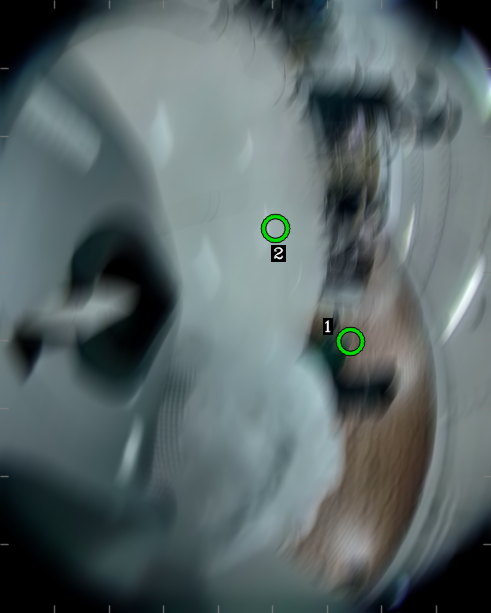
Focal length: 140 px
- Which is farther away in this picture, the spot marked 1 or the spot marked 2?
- the spot marked 1
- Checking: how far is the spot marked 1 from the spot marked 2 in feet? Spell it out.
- six feet
